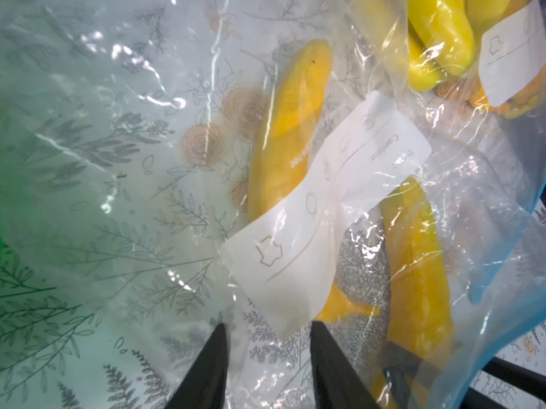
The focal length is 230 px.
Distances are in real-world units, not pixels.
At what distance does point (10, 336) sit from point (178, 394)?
3.93 inches

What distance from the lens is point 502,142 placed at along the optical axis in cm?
27.0

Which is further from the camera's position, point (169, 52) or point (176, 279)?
point (169, 52)

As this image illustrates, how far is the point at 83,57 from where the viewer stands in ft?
0.424

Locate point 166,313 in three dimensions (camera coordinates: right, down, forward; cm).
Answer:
(-5.7, 5.5, 12.3)

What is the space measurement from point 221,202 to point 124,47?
0.107 meters

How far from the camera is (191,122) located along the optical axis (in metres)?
0.145

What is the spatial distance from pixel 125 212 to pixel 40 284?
1.82 inches

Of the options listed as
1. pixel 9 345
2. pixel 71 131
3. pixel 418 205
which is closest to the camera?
pixel 9 345

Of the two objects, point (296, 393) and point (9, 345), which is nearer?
point (9, 345)

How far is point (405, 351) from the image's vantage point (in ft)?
0.526

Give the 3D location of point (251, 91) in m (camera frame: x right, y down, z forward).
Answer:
(-0.016, -0.076, 0.165)

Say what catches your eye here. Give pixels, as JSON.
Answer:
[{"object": "clear zip-top bag", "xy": [326, 198]}]

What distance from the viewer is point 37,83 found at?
0.391 ft

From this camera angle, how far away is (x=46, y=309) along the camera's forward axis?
105 mm

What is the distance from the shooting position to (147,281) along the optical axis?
0.400 ft

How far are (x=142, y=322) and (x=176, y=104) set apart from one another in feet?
0.394

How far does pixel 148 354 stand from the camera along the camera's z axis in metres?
0.117
